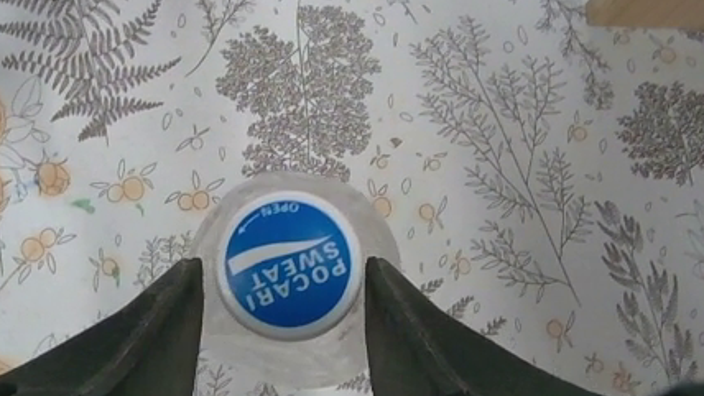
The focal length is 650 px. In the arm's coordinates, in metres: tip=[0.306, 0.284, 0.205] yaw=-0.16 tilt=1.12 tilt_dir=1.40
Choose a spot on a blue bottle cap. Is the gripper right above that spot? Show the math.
Blue bottle cap: at (290, 248)
Going straight down, the gripper lands at: (282, 274)
Offset right in the picture ≈ 0.001 m
Offset up in the picture ≈ 0.002 m
Picture right, in the arm's axes = (cos(yaw), sin(yaw)) = (cos(-0.16), sin(-0.16)) = (0.987, -0.159)
Picture up, in the arm's axes = (-sin(yaw), cos(yaw)) = (0.159, 0.987)
Move = offset right × picture right + offset up × picture up = 0.001 × (0.987, -0.159) + 0.002 × (0.159, 0.987) = (0.001, 0.002) m
New position = tip + move = (0.306, 0.284) + (0.001, 0.002) = (0.307, 0.286) m
Length of the move = √(0.001² + 0.002²) = 0.002 m
Lined up (within 0.02 m)? 0.002 < 0.02, so yes
